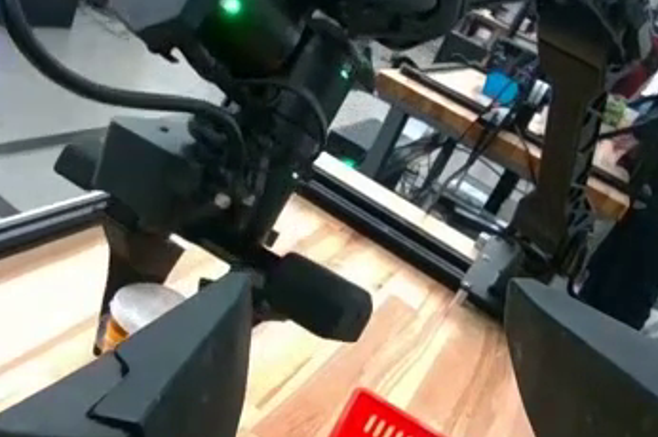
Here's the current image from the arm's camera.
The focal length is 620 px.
the pill bottle at (143, 301) offset from gripper (L/R) ... left: 109 mm
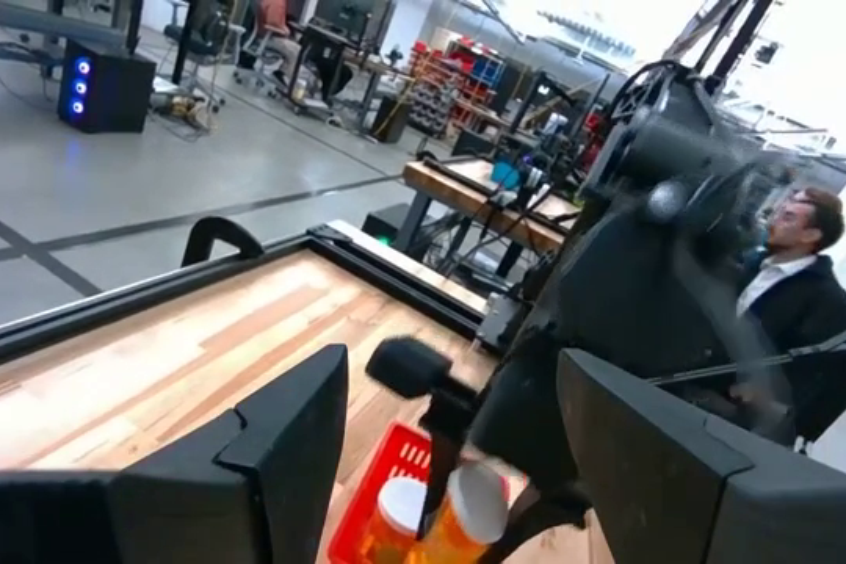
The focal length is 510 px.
the pill bottle at (390, 530) offset from gripper (L/R) ... left: 26 mm
